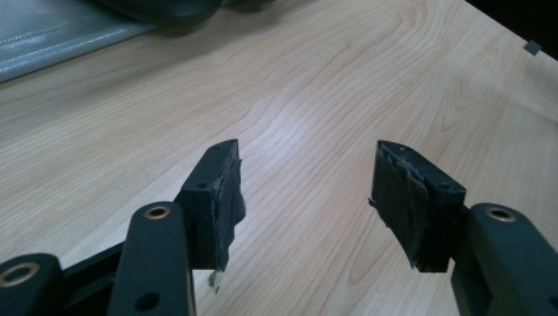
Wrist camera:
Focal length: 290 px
(1) How far does the camera sit from the surface at [159, 107] (metres)? No need to be exact. Leave out the unit.
Solution: 0.20
(2) What depth does the camera see the surface at [300, 224] at (metres)? No need to be exact. Leave out the unit.
Solution: 0.18
(3) In three-dimensional space, how far apart are the surface at [192, 120] and the surface at [429, 70] (metres)? No need to be exact. Leave out the unit.
Solution: 0.28
(4) Is the surface at [192, 120] set back farther from the camera than the surface at [429, 70]?
Solution: No
(5) So how far away from us is the surface at [342, 232] in this picture (metres)? No need to be exact. Leave out the unit.
Solution: 0.18
